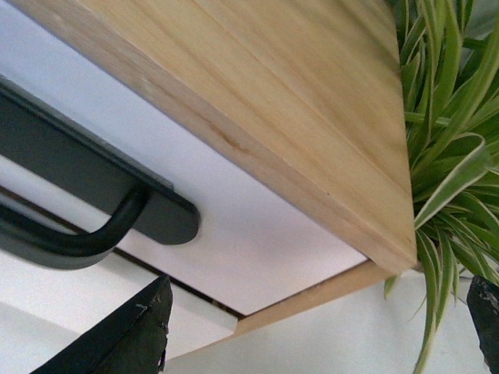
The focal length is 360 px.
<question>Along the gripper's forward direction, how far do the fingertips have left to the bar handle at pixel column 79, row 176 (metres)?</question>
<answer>Roughly 0.026 m.</answer>
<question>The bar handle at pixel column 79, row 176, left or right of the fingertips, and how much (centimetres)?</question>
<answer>7.2 cm to the left.</answer>
